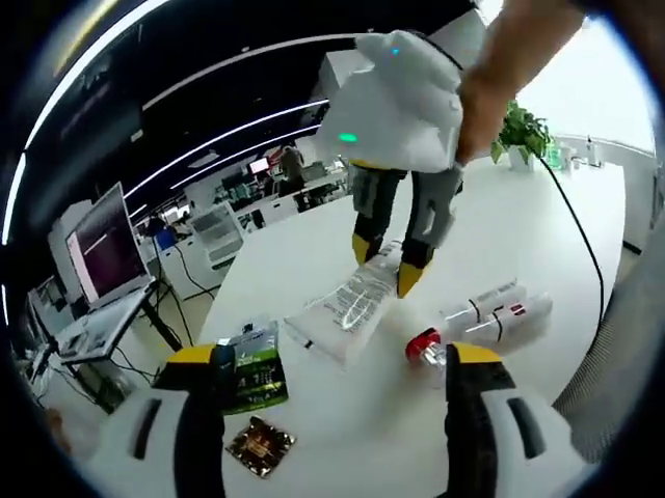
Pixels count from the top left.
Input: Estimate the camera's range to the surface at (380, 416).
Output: 15.7 cm.
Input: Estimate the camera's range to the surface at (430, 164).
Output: 9.6 cm.
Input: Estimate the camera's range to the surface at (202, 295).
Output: 234.1 cm.
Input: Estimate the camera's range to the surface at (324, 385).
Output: 20.9 cm.
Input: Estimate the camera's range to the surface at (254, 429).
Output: 16.6 cm.
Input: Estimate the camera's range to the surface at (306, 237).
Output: 71.4 cm.
